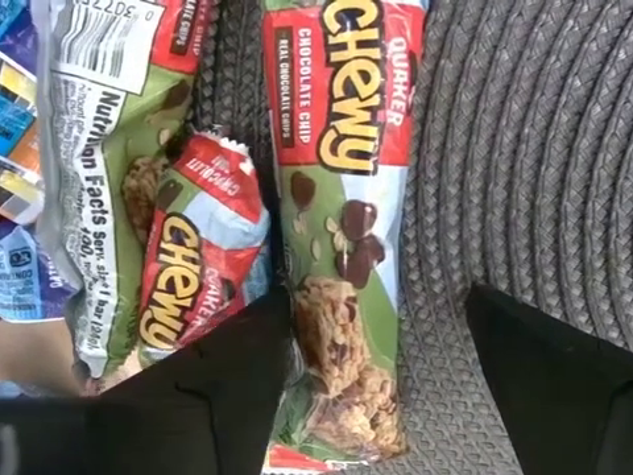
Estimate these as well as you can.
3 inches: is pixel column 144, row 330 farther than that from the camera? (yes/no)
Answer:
yes
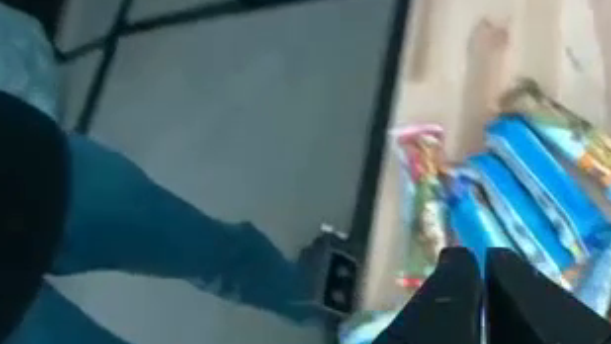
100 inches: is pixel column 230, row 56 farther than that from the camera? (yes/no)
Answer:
no
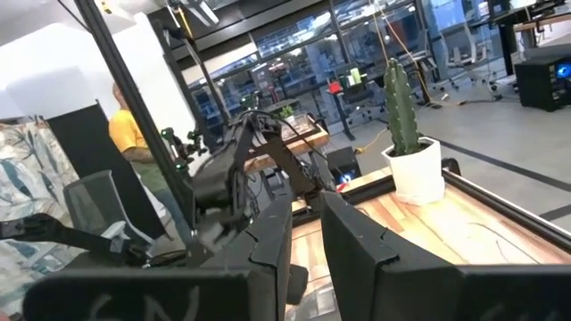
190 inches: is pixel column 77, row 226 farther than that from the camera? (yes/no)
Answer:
no
